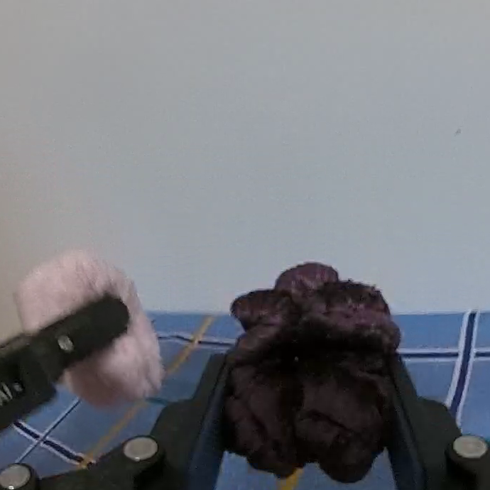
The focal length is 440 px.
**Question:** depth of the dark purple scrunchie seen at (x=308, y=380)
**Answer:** about 9.8 centimeters

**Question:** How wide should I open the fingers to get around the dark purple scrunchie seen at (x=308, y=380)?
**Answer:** about 3.9 centimeters

